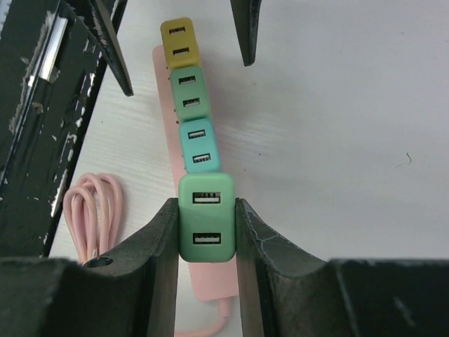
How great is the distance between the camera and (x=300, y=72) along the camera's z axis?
0.982ft

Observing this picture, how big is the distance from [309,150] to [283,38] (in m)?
0.116

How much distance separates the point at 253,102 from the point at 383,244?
17.5 cm

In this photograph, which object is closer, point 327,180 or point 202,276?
point 202,276

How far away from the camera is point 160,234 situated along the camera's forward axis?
9.6cm

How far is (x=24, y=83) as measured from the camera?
0.298m

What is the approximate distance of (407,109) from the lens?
29.2 centimetres

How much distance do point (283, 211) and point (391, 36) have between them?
7.96 inches

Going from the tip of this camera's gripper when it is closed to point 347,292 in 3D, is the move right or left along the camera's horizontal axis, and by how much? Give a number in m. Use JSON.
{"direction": "right", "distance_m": 0.021}

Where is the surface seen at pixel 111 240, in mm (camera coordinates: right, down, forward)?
(-103, 65, 271)

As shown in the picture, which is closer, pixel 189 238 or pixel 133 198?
pixel 189 238

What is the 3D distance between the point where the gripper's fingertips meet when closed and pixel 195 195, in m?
0.017

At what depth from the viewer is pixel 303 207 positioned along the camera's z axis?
281mm

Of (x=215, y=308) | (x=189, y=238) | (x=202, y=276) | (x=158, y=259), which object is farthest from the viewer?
(x=215, y=308)

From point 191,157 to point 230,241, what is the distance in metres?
0.093

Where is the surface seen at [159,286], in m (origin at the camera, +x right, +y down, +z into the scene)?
(-0.016, 0.030, 0.075)

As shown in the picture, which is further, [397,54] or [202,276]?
[397,54]

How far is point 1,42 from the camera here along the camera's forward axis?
0.306 meters

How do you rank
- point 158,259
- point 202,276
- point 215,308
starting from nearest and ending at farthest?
point 158,259 → point 202,276 → point 215,308

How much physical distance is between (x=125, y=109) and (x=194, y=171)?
5.09 inches

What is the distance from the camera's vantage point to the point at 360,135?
0.289m

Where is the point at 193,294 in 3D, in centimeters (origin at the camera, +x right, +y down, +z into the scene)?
(-2.8, 11.3, 27.1)

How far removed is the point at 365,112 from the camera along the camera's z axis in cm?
29.2

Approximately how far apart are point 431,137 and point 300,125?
120 millimetres

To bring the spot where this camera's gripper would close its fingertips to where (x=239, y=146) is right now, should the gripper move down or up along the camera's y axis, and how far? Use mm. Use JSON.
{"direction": "up", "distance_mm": 38}

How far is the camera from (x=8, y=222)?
0.927 feet

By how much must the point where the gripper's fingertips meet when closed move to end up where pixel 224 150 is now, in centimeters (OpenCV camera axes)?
(0.8, -3.5, 14.1)
